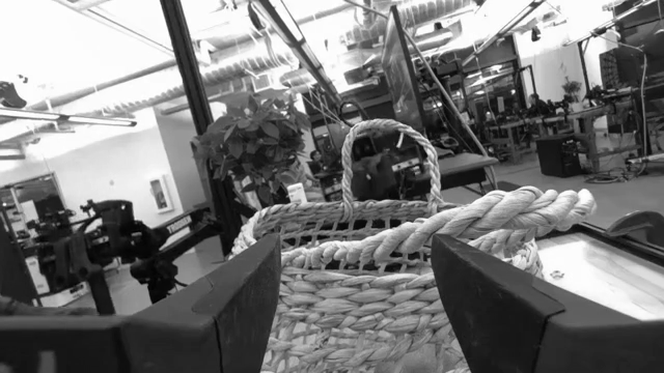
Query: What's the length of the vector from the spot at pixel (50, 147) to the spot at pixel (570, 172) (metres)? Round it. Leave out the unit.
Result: 7.2
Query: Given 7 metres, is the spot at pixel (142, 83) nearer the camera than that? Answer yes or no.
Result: Yes
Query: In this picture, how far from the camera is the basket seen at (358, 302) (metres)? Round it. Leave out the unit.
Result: 0.2
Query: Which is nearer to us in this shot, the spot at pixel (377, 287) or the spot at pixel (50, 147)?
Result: spot at pixel (377, 287)
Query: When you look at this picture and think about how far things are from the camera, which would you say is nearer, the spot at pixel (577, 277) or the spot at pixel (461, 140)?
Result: spot at pixel (577, 277)
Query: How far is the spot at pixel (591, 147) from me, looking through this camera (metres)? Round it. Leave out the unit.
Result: 4.1
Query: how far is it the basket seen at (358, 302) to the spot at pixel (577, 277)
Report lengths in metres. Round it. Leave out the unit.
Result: 0.5
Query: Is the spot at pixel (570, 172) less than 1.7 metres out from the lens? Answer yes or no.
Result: No
